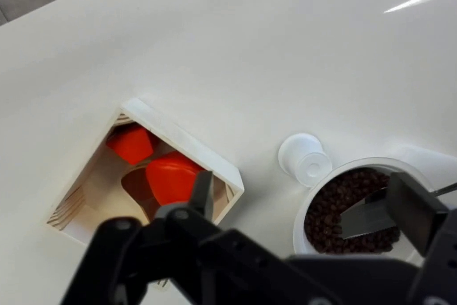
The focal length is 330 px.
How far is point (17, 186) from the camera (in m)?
0.342
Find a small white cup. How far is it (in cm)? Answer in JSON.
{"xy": [304, 158], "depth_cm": 31.2}
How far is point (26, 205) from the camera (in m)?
0.348
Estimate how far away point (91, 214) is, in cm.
34.3
